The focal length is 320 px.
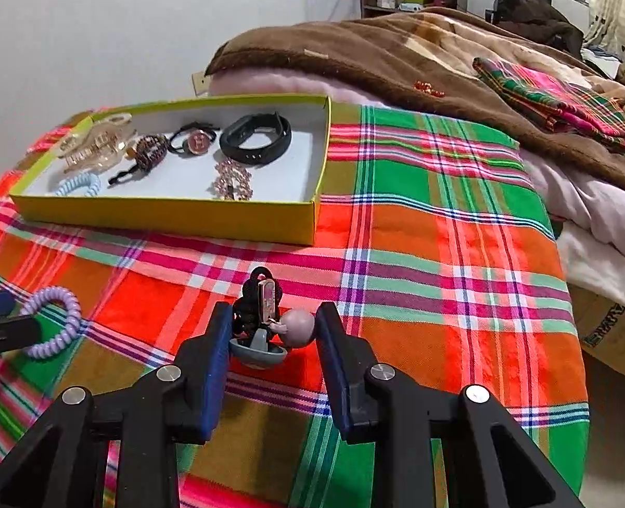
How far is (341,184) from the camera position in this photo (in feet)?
0.748

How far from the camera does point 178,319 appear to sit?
157 mm

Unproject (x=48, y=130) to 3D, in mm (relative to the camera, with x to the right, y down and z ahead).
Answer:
(-782, -363, 661)

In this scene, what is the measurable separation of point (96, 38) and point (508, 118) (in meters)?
1.084

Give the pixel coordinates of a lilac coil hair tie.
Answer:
[53, 322]

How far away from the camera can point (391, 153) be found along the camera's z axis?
25.0 cm

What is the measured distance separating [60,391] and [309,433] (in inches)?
5.20

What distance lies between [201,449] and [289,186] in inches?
6.99

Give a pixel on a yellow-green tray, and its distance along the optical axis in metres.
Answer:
[181,211], 0.178 metres

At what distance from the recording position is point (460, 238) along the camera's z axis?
0.192 m

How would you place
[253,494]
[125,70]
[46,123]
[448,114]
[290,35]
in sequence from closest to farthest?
[253,494] → [448,114] → [290,35] → [46,123] → [125,70]

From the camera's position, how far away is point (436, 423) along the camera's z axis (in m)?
0.070

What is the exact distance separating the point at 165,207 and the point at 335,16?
2.037m

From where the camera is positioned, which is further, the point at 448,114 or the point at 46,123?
the point at 46,123

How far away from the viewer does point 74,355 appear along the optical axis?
0.136 m

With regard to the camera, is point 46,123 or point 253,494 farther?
point 46,123

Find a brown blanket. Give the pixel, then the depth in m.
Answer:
(405,54), 0.502 m

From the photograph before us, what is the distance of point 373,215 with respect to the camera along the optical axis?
0.205 metres

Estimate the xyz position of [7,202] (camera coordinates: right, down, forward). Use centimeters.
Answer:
(-32.5, -4.9, 22.4)

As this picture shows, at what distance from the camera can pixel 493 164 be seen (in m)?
0.251
